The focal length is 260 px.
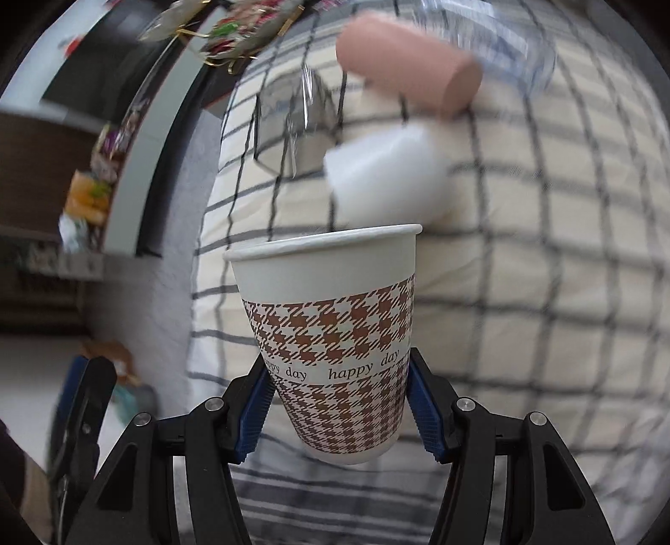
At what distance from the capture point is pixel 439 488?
14.3 cm

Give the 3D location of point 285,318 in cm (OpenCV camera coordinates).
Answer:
(-1.4, 1.3, 7.2)

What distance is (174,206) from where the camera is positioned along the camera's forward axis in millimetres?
1251

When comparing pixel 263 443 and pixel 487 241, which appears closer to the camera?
pixel 487 241

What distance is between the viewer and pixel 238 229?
0.258 meters

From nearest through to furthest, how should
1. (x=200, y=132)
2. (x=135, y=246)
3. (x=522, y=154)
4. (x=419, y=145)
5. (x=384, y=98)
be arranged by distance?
(x=419, y=145) < (x=522, y=154) < (x=384, y=98) < (x=135, y=246) < (x=200, y=132)

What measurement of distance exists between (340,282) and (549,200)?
17.6cm

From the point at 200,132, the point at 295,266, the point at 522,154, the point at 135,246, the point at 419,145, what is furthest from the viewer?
the point at 200,132

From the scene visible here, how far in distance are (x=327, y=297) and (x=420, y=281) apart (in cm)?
12.2

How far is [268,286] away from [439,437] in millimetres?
67

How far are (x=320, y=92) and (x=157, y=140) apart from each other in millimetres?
1464

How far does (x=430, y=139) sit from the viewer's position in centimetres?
12.6

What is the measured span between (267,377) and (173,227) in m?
1.454

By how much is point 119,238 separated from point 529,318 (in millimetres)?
1515

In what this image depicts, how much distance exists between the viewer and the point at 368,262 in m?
0.068

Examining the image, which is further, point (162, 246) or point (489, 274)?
point (162, 246)

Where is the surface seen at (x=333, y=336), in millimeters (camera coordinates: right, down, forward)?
(0, 18, 71)

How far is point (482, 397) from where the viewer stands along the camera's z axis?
0.469ft

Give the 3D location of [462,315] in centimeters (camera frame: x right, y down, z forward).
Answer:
(8.5, 2.8, 15.8)

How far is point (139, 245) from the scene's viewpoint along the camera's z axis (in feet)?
3.693

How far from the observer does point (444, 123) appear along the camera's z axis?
17.5 centimetres

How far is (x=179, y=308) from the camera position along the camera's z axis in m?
1.126
